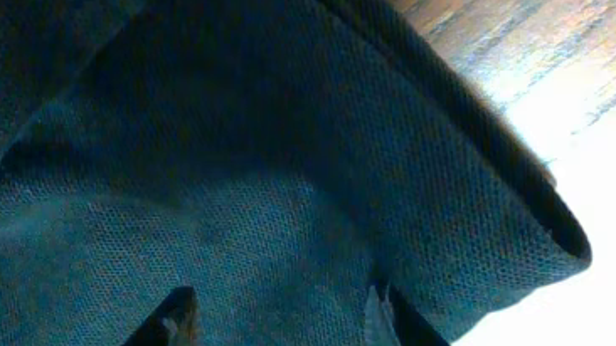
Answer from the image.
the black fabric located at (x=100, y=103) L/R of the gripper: Left
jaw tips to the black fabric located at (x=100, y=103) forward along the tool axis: 2.4 cm
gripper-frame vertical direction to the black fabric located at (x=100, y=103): Up
